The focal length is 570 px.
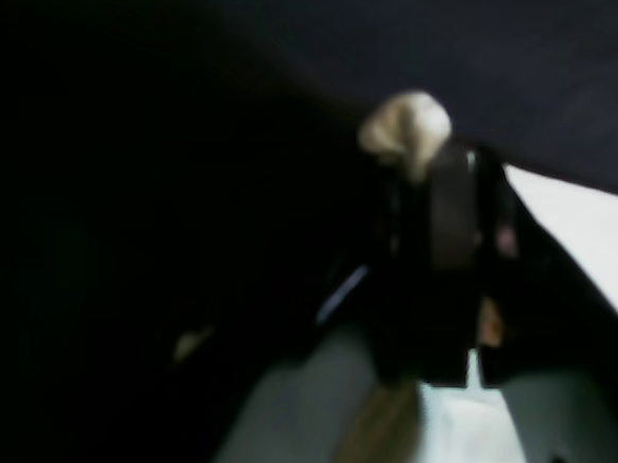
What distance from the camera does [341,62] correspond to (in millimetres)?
138

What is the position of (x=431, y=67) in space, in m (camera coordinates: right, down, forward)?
(0.031, -0.041, 0.139)

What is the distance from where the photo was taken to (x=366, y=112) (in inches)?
5.55

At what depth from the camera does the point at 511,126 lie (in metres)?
0.144

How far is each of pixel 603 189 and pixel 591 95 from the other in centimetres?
2.8

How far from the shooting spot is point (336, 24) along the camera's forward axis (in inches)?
5.32

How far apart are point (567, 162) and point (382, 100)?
0.056m

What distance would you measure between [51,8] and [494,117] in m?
0.103

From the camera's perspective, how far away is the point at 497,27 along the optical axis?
137 millimetres

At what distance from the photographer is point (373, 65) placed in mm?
138

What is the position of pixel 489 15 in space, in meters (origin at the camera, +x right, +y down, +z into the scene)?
(0.045, -0.054, 0.136)

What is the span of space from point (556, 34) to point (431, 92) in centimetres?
3.7

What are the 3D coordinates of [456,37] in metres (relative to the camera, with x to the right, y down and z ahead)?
(0.037, -0.049, 0.137)

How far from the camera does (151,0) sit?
0.132 meters

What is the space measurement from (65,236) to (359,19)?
84mm

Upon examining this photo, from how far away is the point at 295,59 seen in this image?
137 millimetres

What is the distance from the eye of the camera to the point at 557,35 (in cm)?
13.8

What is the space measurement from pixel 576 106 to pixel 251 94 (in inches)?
3.36
